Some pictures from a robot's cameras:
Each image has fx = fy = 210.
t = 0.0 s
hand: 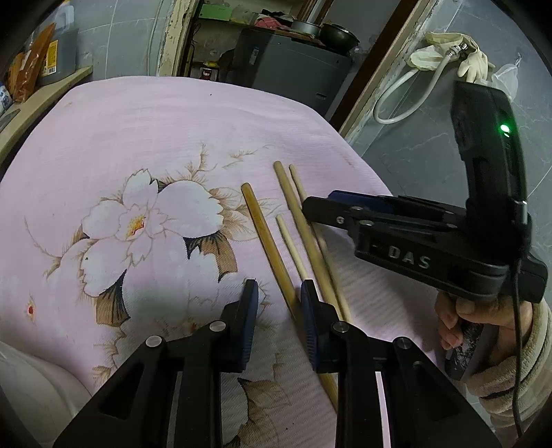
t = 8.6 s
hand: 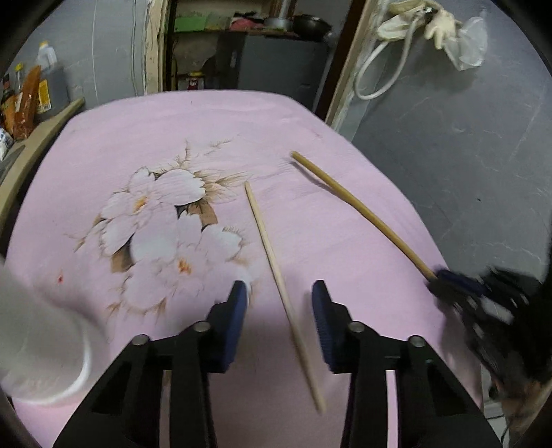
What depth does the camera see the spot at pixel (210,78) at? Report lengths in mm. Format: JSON {"answer_mm": 1135}
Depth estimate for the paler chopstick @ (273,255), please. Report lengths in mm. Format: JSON {"answer_mm": 149}
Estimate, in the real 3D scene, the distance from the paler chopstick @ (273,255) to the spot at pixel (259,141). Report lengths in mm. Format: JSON {"answer_mm": 156}
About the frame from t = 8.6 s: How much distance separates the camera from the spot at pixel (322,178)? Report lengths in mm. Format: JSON {"answer_mm": 204}
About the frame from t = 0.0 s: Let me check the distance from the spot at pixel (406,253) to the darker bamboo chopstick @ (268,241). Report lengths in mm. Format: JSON {"answer_mm": 86}
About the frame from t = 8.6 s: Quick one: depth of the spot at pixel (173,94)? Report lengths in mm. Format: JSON {"answer_mm": 279}
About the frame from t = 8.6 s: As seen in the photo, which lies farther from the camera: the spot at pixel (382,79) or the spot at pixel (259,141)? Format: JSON {"answer": "spot at pixel (382,79)"}
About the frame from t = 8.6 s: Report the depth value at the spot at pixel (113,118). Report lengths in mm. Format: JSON {"answer_mm": 217}
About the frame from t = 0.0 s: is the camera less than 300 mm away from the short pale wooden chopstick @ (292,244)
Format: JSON {"answer": true}
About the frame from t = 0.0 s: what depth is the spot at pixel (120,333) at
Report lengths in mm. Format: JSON {"answer_mm": 74}
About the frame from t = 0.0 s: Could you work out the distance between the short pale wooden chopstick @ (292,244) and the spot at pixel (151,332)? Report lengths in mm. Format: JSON {"answer_mm": 105}
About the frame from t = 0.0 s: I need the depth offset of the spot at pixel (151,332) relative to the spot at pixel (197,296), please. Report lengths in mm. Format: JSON {"answer_mm": -21}
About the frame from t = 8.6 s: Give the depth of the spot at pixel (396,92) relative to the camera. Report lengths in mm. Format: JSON {"answer_mm": 583}
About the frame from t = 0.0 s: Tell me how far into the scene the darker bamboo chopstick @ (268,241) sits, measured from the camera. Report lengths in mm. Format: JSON {"answer_mm": 140}
